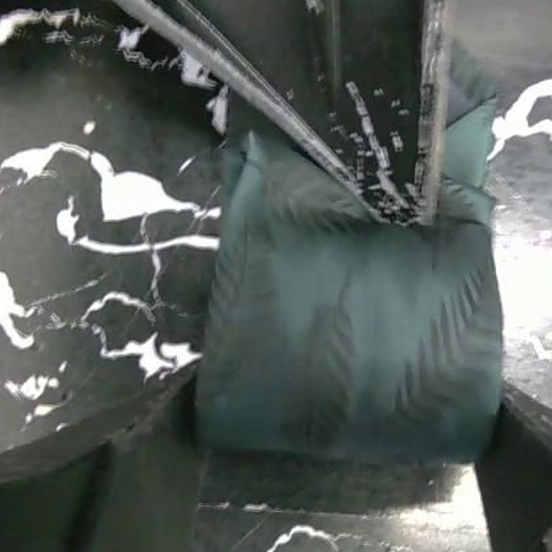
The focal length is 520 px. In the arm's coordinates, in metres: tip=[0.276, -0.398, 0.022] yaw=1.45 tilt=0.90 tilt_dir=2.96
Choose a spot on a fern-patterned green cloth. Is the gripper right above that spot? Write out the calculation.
Fern-patterned green cloth: at (351, 345)
Where the gripper would land: (342, 376)
Error right in the picture: about -0.001 m
Error up in the picture: about 0.010 m
Picture right, in the arm's axes = (cos(yaw), sin(yaw)) = (cos(1.45), sin(1.45)) = (0.121, 0.993)
Picture up, in the arm's axes = (-sin(yaw), cos(yaw)) = (-0.993, 0.121)
Move = error right * picture right + error up * picture up = -0.001 * (0.121, 0.993) + 0.010 * (-0.993, 0.121) = (-0.010, 0.000) m
Goal = tip + move = (0.276, -0.398) + (-0.010, 0.000) = (0.266, -0.398) m
Length of the move = sqrt((-0.010)^2 + 0.000^2) = 0.010 m
Lined up (within 0.02 m)? 0.010 < 0.02, so yes
